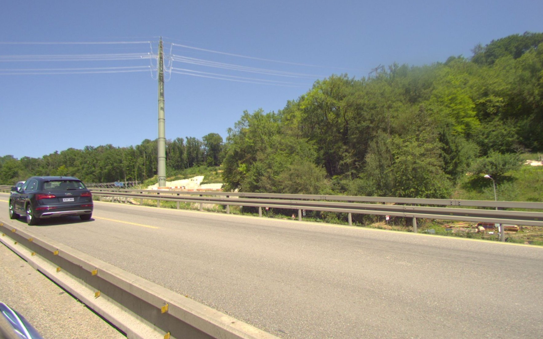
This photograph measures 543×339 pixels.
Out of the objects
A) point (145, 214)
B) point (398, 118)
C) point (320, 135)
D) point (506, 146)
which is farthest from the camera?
point (320, 135)

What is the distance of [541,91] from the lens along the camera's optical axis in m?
49.0

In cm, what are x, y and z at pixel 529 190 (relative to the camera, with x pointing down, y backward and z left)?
(265, -4031, -3338)

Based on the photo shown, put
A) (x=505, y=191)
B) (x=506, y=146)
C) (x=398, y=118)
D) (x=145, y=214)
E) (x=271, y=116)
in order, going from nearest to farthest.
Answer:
1. (x=145, y=214)
2. (x=505, y=191)
3. (x=398, y=118)
4. (x=506, y=146)
5. (x=271, y=116)

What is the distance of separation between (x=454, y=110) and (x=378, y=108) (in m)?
13.5

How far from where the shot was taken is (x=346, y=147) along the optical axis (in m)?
55.7

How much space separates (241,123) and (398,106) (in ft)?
123

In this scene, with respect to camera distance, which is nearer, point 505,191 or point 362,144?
point 505,191

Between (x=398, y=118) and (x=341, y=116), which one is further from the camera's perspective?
(x=341, y=116)

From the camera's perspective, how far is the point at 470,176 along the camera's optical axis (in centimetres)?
4828

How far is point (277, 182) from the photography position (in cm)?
5315

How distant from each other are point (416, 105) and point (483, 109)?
18113mm

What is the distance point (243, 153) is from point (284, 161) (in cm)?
2752

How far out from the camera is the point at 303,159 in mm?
52304

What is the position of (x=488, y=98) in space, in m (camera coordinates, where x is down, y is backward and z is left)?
(-12.55, -56.75, -39.43)

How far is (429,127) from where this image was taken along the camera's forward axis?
161ft

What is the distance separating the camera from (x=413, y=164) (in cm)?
4293

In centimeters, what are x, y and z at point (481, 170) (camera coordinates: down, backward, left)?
(15, -4428, -2983)

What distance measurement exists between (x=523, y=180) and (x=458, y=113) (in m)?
16.9

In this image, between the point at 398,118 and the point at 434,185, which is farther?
the point at 398,118

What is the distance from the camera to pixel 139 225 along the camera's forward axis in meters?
10.0

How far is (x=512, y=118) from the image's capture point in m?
56.8

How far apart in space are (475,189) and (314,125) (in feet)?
114
